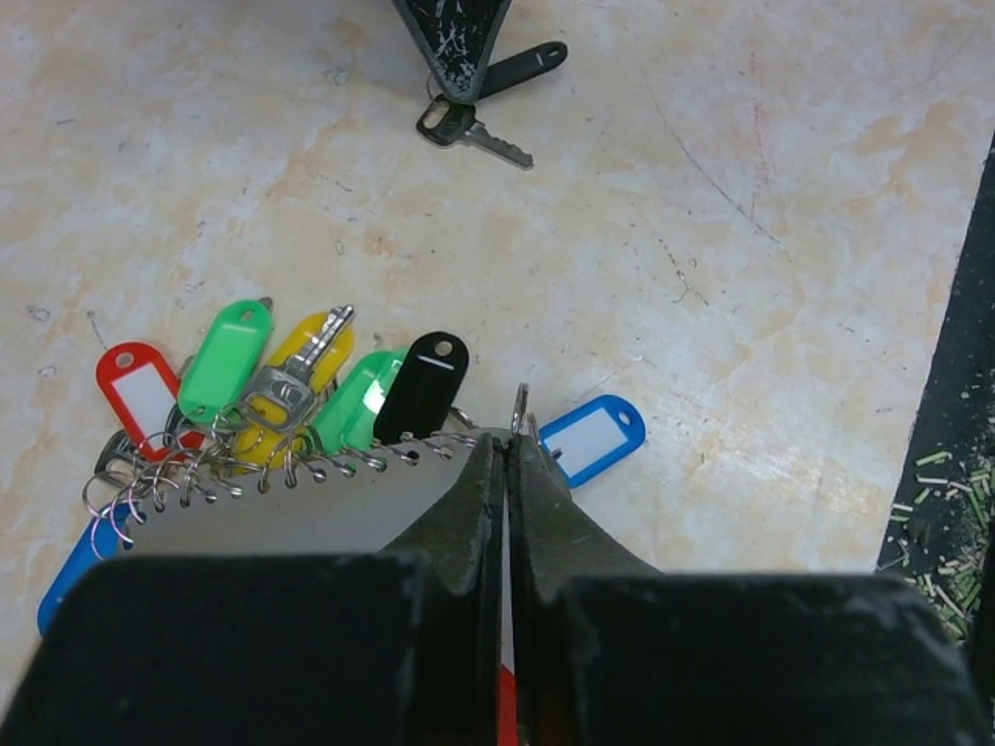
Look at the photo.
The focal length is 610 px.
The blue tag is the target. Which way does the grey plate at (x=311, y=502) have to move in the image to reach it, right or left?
Right.
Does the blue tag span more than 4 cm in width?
Nope.
